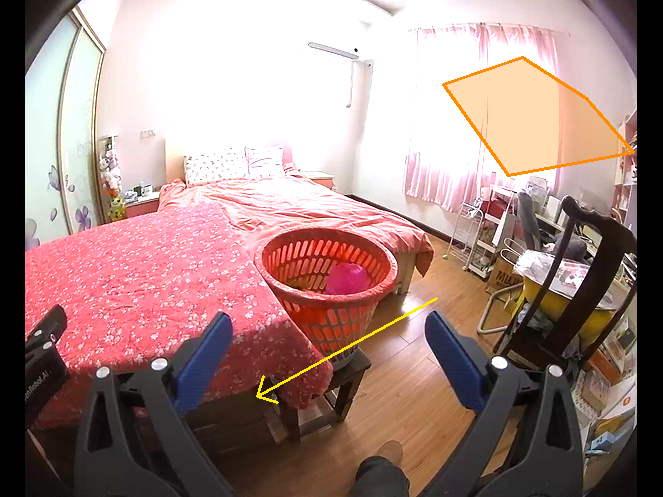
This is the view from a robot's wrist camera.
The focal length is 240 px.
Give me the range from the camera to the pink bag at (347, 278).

Approximately 0.52 meters

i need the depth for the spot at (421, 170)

Approximately 2.45 meters

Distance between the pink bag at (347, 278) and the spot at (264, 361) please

Approximately 0.29 meters

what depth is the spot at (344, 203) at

Approximately 1.65 meters

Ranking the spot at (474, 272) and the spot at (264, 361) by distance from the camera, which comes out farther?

The spot at (474, 272)

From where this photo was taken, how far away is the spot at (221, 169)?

Approximately 2.09 meters

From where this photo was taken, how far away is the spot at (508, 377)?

Approximately 0.06 meters

